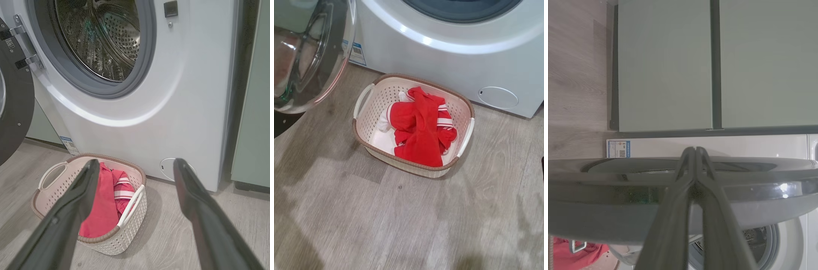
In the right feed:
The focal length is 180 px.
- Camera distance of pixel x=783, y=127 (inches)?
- About 20.1 in from the camera.
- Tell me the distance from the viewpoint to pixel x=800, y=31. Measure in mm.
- 489 mm.
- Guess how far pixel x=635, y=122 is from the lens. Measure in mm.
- Its depth is about 728 mm.
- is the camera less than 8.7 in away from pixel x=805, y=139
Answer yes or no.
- no
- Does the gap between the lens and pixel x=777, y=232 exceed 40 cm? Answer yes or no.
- yes
